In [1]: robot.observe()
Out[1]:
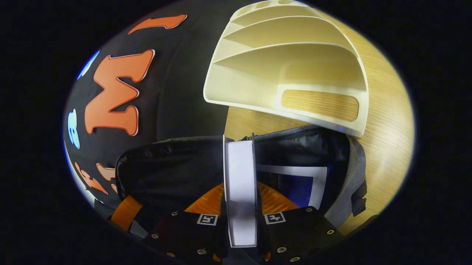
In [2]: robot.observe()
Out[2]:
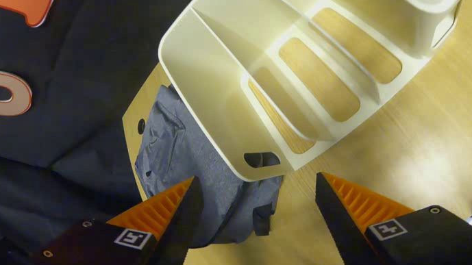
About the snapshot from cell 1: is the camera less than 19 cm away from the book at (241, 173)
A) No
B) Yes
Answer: B
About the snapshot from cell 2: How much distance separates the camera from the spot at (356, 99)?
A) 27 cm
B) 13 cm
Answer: A
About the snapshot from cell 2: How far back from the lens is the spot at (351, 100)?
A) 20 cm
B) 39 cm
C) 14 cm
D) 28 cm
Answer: D
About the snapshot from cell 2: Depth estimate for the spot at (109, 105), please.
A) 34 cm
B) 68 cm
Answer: B
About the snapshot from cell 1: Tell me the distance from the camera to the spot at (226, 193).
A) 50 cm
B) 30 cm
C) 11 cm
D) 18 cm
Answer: C
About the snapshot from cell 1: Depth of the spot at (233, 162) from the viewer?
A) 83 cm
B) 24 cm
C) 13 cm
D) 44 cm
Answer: C
